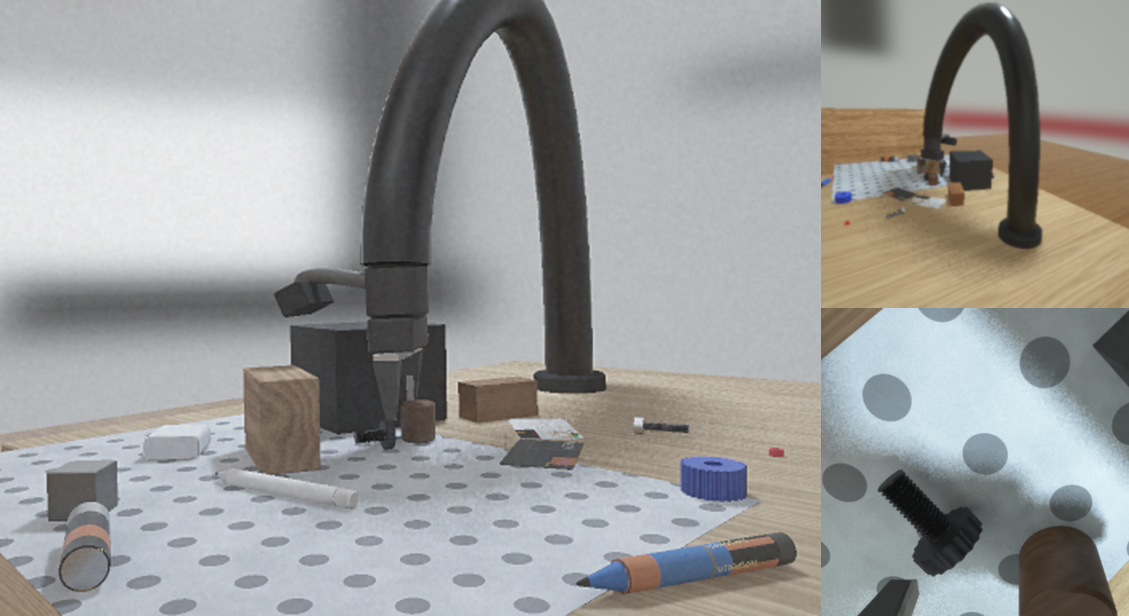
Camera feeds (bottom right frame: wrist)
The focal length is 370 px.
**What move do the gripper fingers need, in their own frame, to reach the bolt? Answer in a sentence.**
That's 28mm to the left, 14mm up and 10mm forward.

